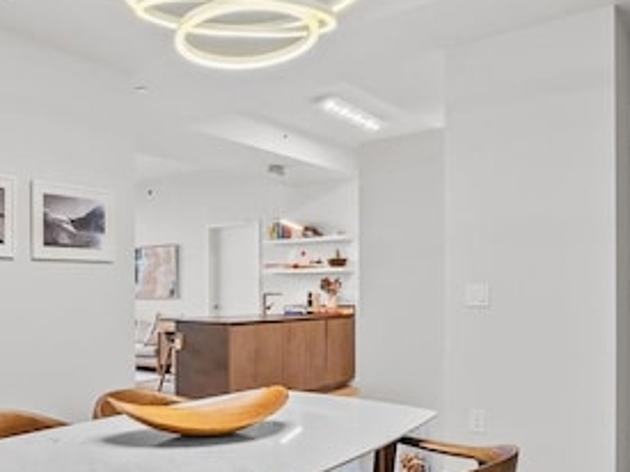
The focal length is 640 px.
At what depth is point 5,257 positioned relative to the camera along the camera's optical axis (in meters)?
3.09

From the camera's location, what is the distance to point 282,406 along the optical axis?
2.19 m

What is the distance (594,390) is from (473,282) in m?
0.77

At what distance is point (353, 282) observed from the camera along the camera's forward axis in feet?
27.8

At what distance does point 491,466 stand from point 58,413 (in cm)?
247

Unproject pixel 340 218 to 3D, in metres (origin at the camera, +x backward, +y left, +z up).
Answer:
(-8.69, -0.25, 0.20)

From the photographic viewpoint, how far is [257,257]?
899 cm

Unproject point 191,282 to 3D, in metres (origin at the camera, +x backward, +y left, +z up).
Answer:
(-9.29, 1.85, -0.70)

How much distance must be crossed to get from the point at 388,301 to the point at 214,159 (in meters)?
2.57

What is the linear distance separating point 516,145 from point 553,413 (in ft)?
4.51

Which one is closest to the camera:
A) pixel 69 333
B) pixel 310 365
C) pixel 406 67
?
pixel 69 333

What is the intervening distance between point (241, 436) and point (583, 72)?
2.58m

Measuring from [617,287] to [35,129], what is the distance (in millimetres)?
3015

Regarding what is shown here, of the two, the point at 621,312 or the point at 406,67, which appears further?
the point at 406,67

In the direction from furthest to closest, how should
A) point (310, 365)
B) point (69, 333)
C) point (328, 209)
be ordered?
point (328, 209), point (310, 365), point (69, 333)

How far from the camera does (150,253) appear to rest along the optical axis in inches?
378

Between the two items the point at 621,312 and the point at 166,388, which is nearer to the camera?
the point at 621,312

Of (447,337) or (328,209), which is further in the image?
(328,209)

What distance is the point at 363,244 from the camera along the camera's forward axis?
5954mm

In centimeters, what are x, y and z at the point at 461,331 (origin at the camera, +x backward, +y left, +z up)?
(-376, -76, -54)

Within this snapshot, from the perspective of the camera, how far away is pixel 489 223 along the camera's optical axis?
3716 mm

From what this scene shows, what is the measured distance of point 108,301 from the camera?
3669mm

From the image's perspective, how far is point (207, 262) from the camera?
9.18 metres
